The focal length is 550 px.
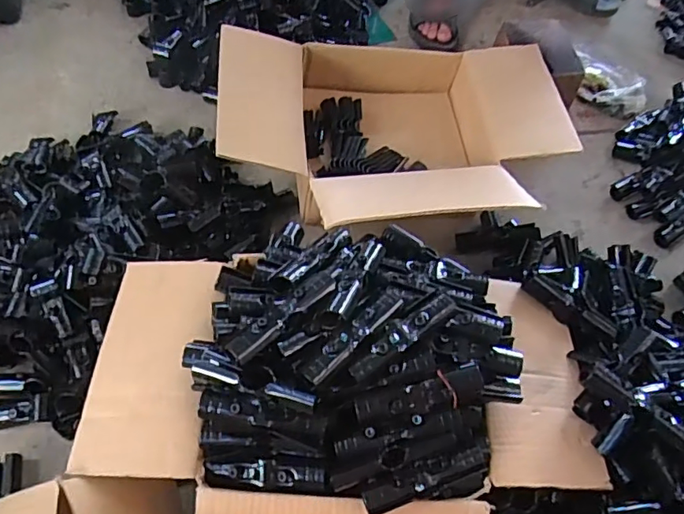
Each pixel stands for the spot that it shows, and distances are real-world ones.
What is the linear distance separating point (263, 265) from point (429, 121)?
0.590 m

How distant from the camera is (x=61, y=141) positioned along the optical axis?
3.187 ft

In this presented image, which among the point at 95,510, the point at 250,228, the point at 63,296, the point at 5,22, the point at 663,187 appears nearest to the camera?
the point at 95,510

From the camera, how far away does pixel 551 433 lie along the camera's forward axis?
24.79 inches

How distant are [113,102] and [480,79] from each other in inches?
27.74

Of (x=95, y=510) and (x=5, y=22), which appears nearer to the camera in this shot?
(x=95, y=510)

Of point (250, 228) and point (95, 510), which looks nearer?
point (95, 510)

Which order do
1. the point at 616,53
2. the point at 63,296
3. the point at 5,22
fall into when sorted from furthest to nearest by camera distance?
the point at 616,53 > the point at 5,22 > the point at 63,296

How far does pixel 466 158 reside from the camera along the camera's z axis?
3.325 ft

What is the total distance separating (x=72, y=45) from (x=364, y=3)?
0.668 meters

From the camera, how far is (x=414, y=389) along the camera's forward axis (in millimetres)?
557

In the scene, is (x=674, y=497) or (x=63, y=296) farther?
(x=63, y=296)

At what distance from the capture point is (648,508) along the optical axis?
1.925 feet

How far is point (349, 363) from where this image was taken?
0.544 meters

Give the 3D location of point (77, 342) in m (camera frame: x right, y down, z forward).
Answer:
(-0.348, 0.113, 0.723)

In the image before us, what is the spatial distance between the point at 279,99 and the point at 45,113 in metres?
0.500

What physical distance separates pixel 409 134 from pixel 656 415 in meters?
0.666

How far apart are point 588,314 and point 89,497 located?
0.618 metres

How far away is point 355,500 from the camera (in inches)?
22.22

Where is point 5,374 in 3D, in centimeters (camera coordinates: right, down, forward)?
(-44.4, 15.5, 72.3)

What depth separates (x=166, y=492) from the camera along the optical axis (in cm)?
64.1

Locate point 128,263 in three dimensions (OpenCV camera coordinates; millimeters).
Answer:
(-279, 9, 715)

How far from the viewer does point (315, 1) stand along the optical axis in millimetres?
1219
